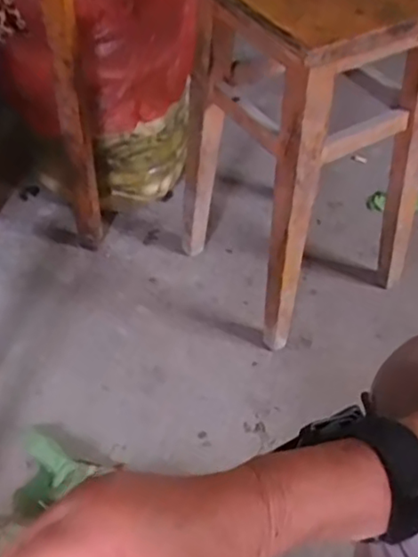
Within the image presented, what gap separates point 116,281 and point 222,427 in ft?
1.003

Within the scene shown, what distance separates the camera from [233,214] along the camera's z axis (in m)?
1.087

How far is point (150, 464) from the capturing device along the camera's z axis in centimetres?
77.6

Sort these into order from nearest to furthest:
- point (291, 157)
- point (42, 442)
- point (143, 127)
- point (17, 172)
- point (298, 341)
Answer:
point (291, 157)
point (42, 442)
point (298, 341)
point (143, 127)
point (17, 172)

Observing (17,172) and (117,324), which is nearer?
(117,324)

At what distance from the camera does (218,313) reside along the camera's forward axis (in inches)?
36.67

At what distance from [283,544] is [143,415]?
0.552 metres

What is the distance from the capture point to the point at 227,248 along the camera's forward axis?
1039mm

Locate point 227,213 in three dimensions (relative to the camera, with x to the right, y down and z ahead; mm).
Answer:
(32, -112, 1094)

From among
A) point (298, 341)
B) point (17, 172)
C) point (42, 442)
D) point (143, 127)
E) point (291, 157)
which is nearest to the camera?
point (291, 157)

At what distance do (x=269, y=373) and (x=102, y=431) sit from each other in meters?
0.235

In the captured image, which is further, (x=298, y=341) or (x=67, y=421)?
(x=298, y=341)

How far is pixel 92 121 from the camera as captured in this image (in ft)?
3.034

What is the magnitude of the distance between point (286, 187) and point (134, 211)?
0.428 m

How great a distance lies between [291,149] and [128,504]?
498 millimetres

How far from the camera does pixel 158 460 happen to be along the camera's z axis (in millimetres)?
779

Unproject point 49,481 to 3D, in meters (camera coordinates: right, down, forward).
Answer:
(-0.191, 0.243, 0.747)

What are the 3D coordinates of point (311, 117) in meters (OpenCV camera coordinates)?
(0.105, -0.164, 0.652)

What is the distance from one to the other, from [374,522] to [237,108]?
566 mm

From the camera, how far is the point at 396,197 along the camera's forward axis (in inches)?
33.80

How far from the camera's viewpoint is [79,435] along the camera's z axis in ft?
2.581

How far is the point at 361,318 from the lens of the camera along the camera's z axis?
91.5cm

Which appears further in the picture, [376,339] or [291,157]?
[376,339]
